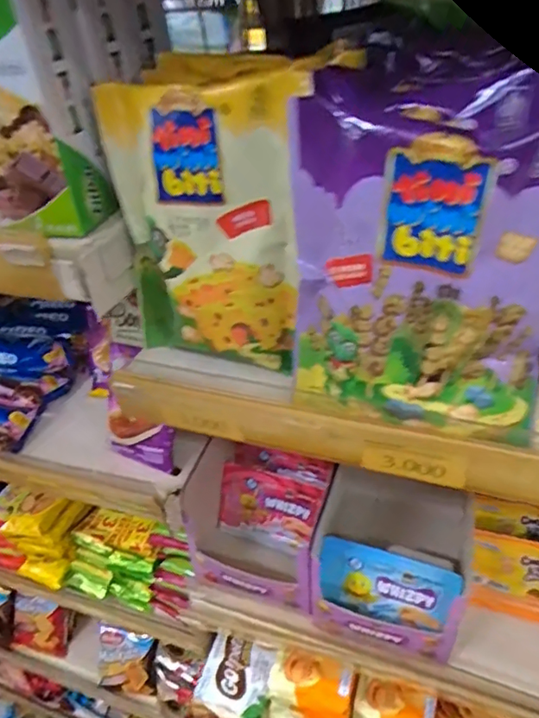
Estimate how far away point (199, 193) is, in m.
0.262
